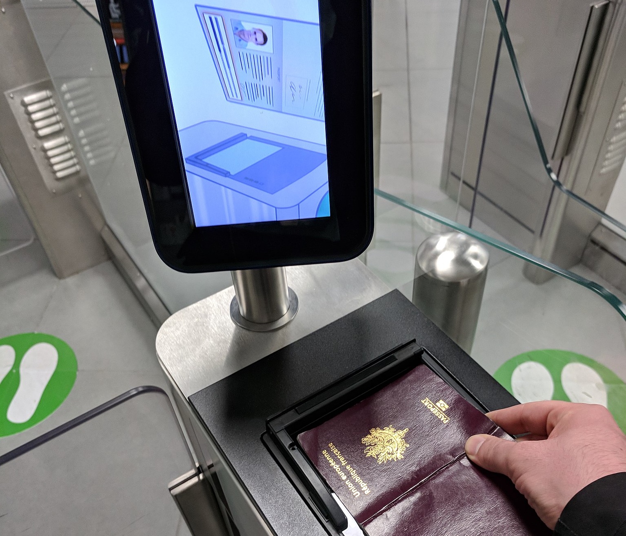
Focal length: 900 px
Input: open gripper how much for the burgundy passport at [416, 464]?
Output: 111mm
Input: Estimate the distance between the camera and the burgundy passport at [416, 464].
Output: 615mm
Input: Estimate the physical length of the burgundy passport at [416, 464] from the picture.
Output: 170mm
